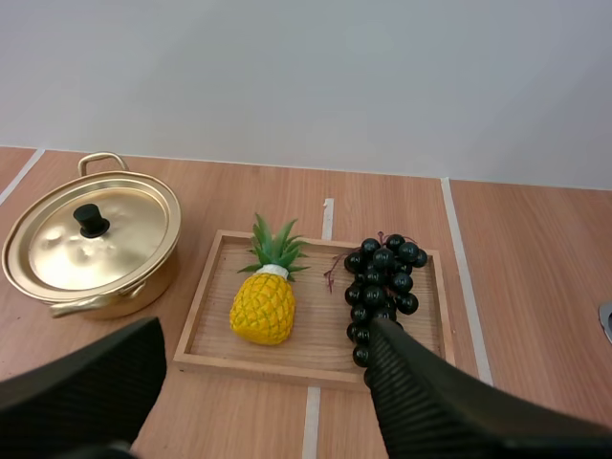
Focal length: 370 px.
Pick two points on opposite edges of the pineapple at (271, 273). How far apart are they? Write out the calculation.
Real size: about 12.7 cm
Edge pixels: (255, 342), (284, 225)
Size in the image = sqrt((284 - 255)^2 + (342 - 225)^2) = 121 px
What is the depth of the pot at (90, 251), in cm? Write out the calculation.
Real size: about 16.5 cm
Edge pixels: (44, 302), (163, 183)
Size in the image = sqrt((163 - 44)^2 + (302 - 183)^2) = 168 px
Distance = focal length * real size / size in the image = 370 * 16.5 / 168 = 36.3 cm
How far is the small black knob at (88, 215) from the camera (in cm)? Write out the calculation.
Real size: about 3.3 cm
Edge pixels: (83, 204), (98, 235)
Size in the image = sqrt((98 - 83)^2 + (235 - 204)^2) = 34 px
Distance = focal length * real size / size in the image = 370 * 3.3 / 34 = 35.9 cm
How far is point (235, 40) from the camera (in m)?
0.42
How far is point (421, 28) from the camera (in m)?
0.39
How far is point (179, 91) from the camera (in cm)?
47.4
